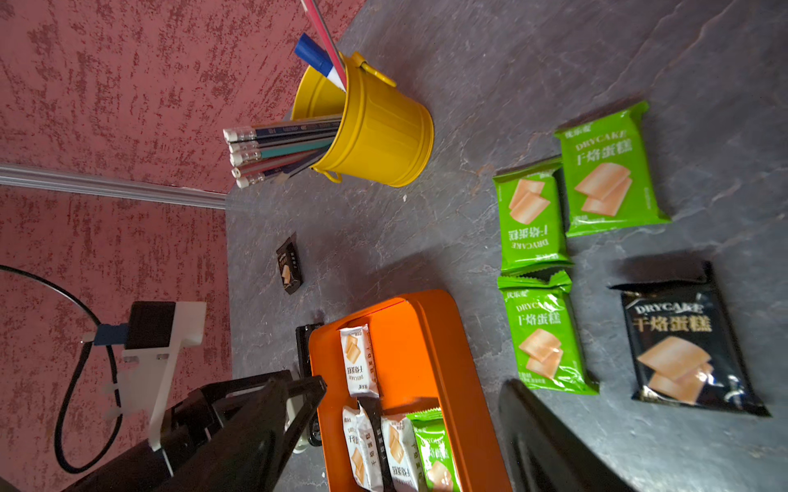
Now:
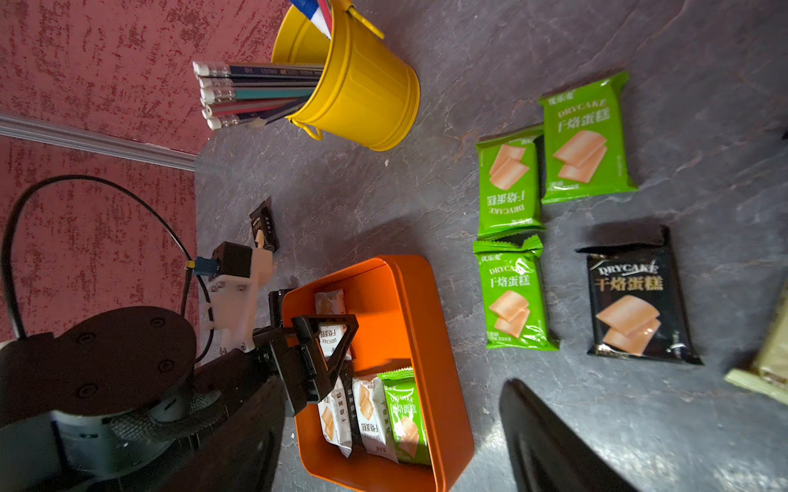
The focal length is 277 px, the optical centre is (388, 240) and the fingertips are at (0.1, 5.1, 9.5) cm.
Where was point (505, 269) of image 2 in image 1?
[533, 306]
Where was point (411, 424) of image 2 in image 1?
[442, 468]
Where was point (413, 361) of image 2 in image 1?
[441, 400]
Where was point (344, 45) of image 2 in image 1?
[359, 97]
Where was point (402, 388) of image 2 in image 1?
[432, 430]
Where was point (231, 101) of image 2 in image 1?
[257, 161]
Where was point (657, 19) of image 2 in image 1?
[674, 46]
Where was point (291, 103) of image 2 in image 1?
[312, 154]
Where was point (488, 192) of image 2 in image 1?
[509, 226]
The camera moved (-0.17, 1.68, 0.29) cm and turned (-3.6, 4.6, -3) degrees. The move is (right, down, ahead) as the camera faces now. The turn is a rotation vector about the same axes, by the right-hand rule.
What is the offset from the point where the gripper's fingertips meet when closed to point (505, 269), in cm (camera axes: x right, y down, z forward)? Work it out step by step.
Same point in image 1: (533, 306)
Lens distortion: small, but non-square pixels can throw off triangulation
Estimated depth ≈ 21.6 cm
Right of the camera ≈ 9.1 cm
Down from the camera ≈ 2.1 cm
From the fingertips = (right, down, depth) - fingertips = (9.1, 2.1, 21.6) - (0.1, 5.1, 9.5) = (9.0, -3.0, 12.1) cm
Would the fingertips close on that exact spot? no
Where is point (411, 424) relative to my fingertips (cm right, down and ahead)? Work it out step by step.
Same point in image 1: (442, 468)
Lens distortion: small, but non-square pixels can throw off triangulation
Estimated depth ≈ 26.4 cm
Right of the camera ≈ 2.1 cm
Down from the camera ≈ 16.4 cm
From the fingertips = (right, down, depth) - fingertips = (2.1, 16.4, 26.4) - (0.1, 5.1, 9.5) = (2.0, 11.3, 16.9) cm
Would the fingertips close on that exact spot? no
